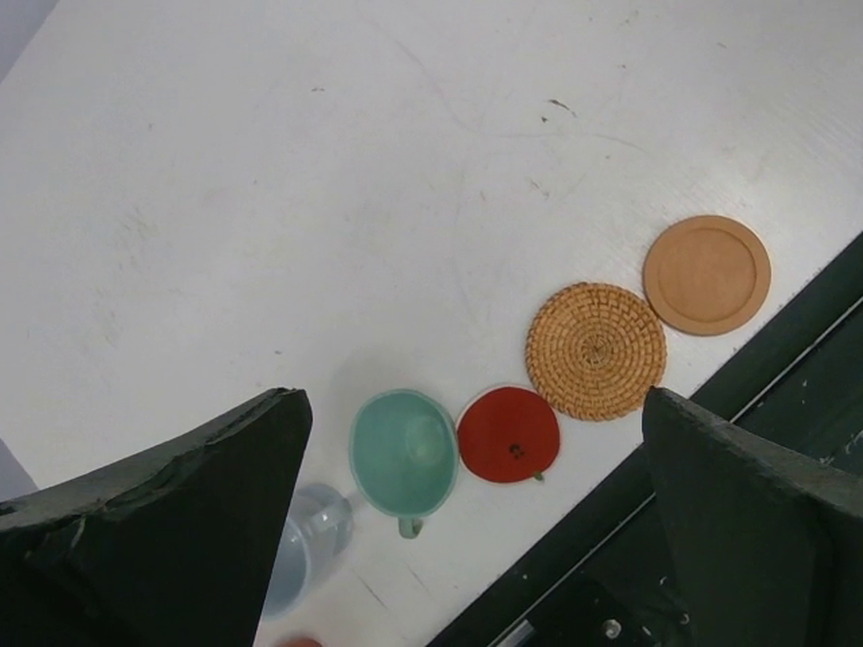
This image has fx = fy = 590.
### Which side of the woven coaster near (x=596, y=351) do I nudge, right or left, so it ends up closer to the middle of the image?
right

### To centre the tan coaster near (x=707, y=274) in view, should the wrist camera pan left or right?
right

